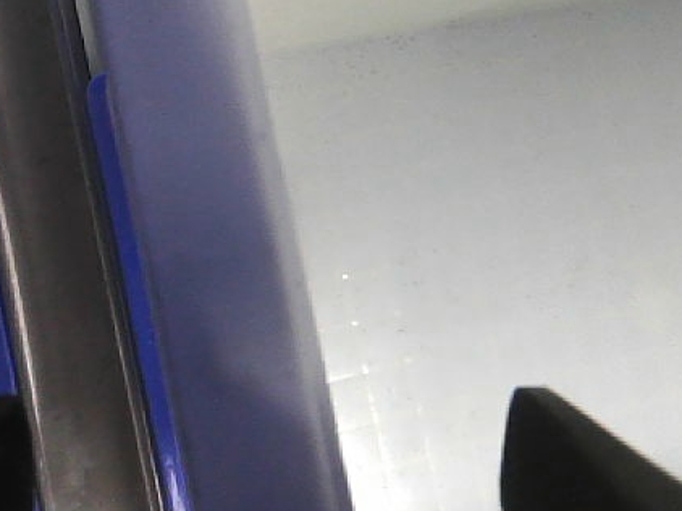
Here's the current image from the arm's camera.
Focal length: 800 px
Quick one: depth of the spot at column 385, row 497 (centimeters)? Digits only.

30.2

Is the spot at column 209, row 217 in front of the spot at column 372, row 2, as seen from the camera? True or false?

true

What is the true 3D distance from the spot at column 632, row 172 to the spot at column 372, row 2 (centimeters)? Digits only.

14.0

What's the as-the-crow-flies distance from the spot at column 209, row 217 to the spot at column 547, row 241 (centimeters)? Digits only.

25.2

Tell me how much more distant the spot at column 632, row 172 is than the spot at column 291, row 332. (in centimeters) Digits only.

24.3

